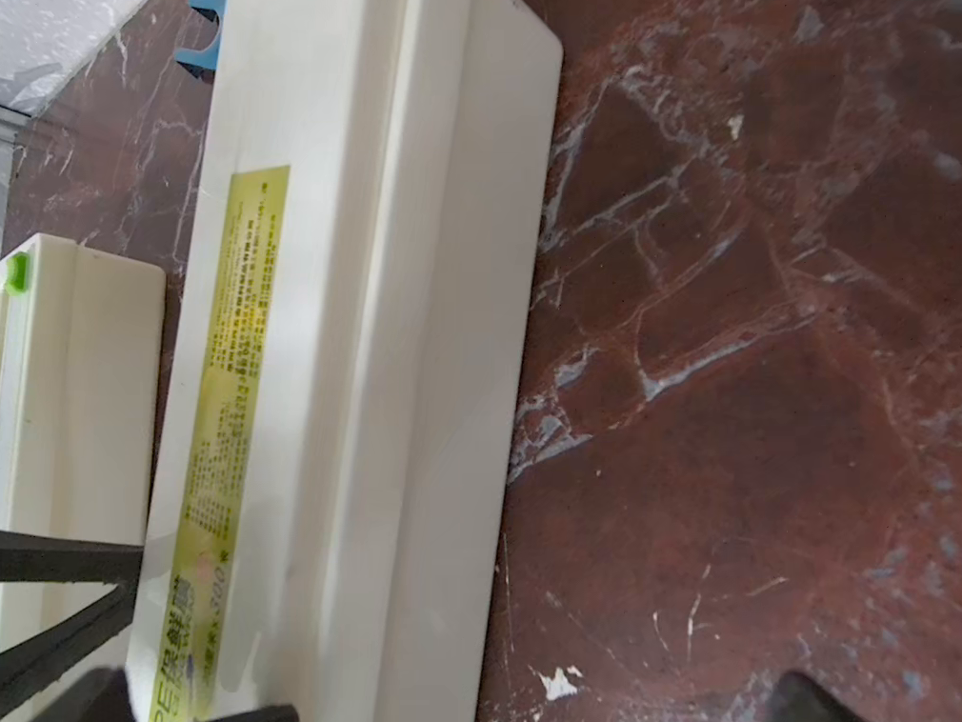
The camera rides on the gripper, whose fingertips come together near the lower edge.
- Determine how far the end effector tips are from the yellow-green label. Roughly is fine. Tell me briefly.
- approx 14 centimetres
